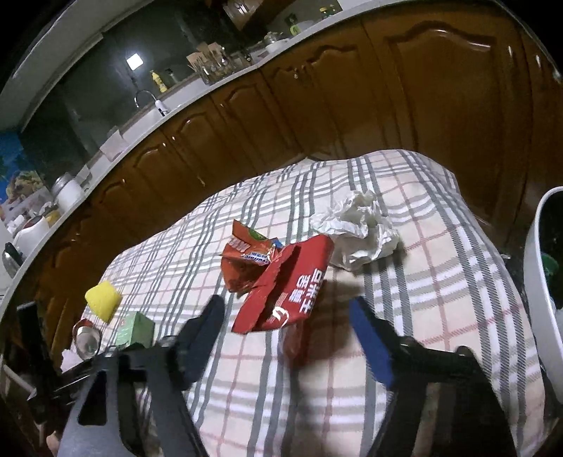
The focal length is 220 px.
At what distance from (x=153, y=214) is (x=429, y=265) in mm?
1507

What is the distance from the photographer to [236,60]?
4.092ft

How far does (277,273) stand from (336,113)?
0.93 m

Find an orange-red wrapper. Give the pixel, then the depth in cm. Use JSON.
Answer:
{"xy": [246, 257], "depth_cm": 17.6}

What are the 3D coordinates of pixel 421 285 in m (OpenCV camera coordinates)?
(0.096, 0.032, 0.130)

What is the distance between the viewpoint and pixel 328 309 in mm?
153

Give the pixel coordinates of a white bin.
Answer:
(542, 282)

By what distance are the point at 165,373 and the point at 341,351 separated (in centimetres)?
10.8

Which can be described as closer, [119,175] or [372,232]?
[372,232]

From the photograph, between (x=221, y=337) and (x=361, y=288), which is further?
(x=221, y=337)

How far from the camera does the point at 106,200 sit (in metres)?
1.05

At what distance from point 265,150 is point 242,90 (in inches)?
17.51

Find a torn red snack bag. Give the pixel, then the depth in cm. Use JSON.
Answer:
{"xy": [289, 292], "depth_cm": 11.6}

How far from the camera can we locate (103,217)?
1.08 meters

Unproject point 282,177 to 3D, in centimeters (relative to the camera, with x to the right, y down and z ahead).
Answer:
(-0.7, -13.1, 44.1)

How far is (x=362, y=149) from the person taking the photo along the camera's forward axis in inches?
33.52

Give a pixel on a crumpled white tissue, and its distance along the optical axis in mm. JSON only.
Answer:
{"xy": [359, 229], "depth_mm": 147}

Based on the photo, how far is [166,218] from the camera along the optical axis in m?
1.30

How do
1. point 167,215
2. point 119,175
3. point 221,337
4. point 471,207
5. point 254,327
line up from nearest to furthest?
point 254,327, point 221,337, point 471,207, point 119,175, point 167,215

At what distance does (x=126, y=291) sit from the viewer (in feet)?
1.08

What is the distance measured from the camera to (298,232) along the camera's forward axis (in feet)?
0.74
